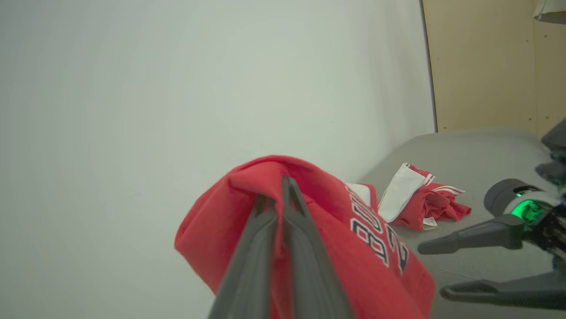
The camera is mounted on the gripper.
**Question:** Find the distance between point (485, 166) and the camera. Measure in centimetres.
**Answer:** Estimated at 63.7 cm.

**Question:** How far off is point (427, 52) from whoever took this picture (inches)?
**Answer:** About 59.2 in from the camera.

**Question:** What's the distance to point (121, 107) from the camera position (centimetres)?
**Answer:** Roughly 39.1 cm.

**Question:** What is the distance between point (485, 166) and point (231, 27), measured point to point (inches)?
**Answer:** My estimate is 32.7 in.

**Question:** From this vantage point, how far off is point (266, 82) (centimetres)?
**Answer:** About 60.6 cm from the camera.

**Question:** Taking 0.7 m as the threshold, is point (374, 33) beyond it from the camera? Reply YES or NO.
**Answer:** YES

